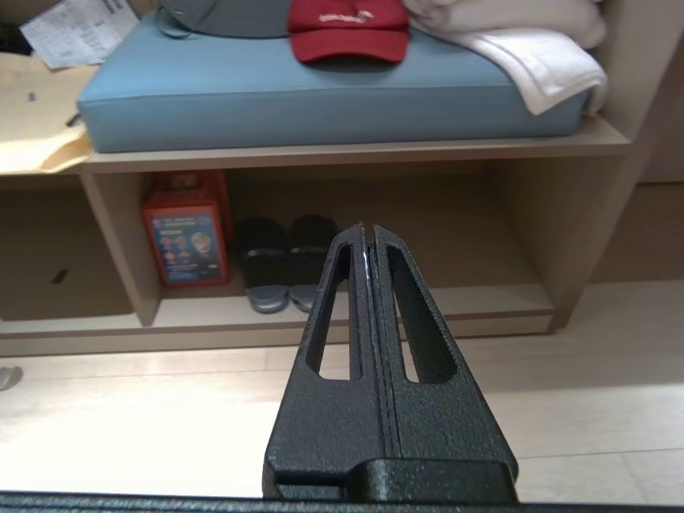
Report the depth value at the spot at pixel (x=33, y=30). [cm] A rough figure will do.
90 cm
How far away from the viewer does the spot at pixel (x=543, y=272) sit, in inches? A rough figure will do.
38 in
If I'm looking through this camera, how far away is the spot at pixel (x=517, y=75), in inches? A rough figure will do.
25 in
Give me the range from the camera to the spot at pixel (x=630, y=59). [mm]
676 mm
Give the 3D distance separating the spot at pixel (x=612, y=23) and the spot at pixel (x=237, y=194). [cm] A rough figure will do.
85 cm
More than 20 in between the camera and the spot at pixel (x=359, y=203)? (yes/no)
Yes
